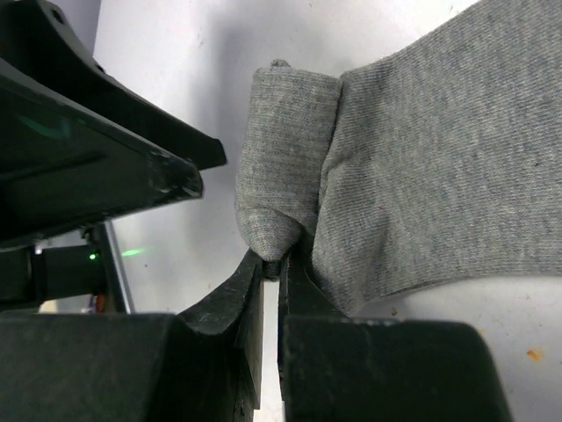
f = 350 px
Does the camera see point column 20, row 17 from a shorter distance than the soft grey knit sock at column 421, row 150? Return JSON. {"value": false}
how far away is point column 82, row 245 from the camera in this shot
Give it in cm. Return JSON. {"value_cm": 42.7}
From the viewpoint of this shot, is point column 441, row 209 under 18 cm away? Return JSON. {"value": true}
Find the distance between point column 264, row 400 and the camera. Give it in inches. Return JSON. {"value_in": 4.0}
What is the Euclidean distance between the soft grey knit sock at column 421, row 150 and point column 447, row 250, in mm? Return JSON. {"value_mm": 32}
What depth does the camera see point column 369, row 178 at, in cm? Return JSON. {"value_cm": 12.1}
